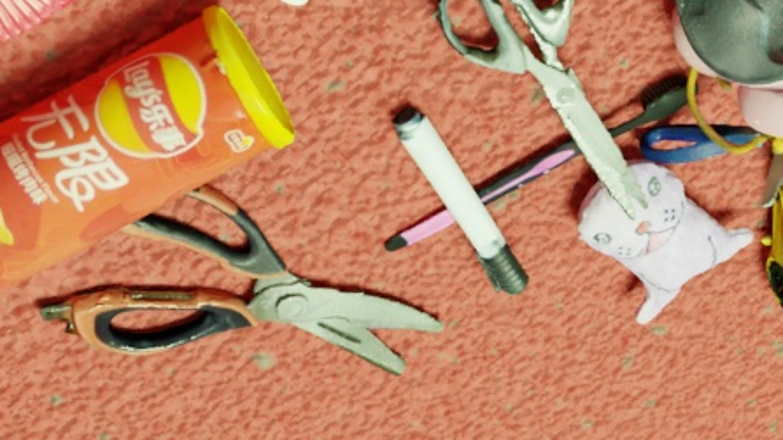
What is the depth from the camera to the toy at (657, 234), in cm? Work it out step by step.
Edge pixels: (636, 321), (752, 231)
Actual size parallel to the image plane ≈ 8.2 cm
Apparent size = √((752 − 636)² + (321 − 231)²) = 147 px
Focal length ≈ 1610 px
Distance from the camera = focal length × actual size / apparent size = 1610 × 8.2 / 147 = 89.8 cm
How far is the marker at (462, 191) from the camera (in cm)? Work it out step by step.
Edge pixels: (401, 109), (517, 292)
Actual size parallel to the image plane ≈ 11.4 cm
Apparent size = √((517 − 401)² + (292 − 109)²) = 217 px
Distance from the camera = focal length × actual size / apparent size = 1610 × 11.4 / 217 = 84.6 cm
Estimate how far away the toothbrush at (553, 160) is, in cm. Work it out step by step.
Edge pixels: (389, 250), (682, 81)
Actual size parallel to the image plane ≈ 18.1 cm
Apparent size = √((682 − 389)² + (250 − 81)²) = 338 px
Distance from the camera = focal length × actual size / apparent size = 1610 × 18.1 / 338 = 86.2 cm
